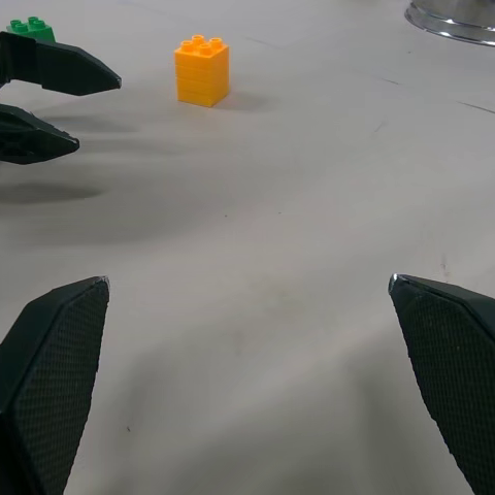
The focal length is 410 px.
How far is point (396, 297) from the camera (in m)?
0.098
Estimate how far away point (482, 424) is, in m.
0.068
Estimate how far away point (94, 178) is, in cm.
22.8
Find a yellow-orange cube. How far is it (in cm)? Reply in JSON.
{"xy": [201, 59], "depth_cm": 27.6}
